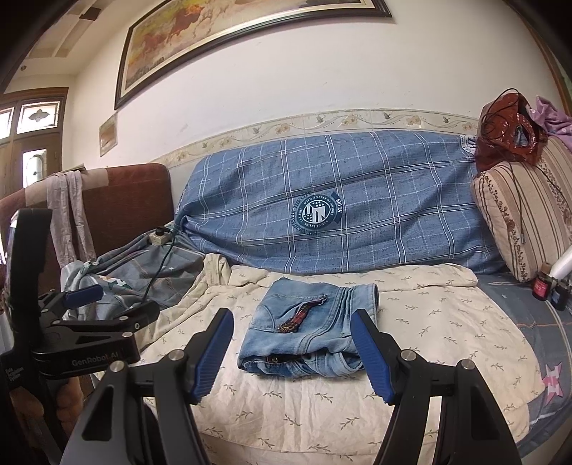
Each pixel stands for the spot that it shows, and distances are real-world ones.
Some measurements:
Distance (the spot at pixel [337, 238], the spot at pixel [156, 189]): 99.8 centimeters
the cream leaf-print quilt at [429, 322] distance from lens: 32.6 centimeters
